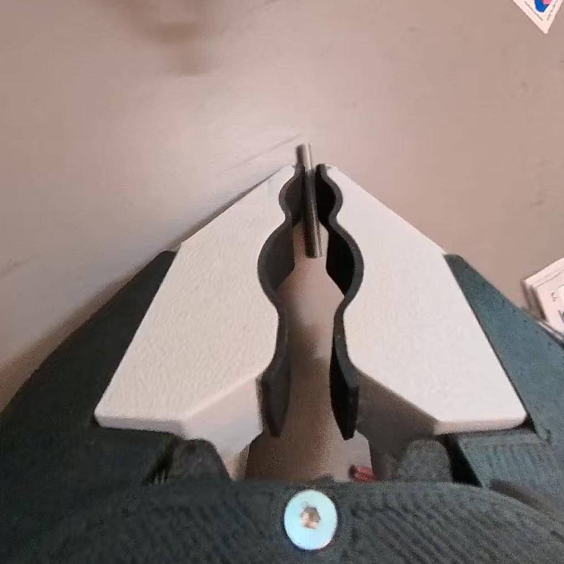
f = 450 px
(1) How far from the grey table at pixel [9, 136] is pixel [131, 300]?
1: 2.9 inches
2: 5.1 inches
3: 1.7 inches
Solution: 1
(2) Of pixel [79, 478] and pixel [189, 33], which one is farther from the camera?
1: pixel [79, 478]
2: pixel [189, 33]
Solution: 2
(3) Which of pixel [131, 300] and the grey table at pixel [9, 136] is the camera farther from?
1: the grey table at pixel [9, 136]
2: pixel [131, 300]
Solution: 1
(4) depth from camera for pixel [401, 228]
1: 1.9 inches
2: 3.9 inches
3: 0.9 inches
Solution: 2
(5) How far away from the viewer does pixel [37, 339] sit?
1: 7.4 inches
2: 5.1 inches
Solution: 2
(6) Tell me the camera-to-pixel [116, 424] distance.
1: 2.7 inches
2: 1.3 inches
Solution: 1
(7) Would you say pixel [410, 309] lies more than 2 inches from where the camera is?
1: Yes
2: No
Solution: 1
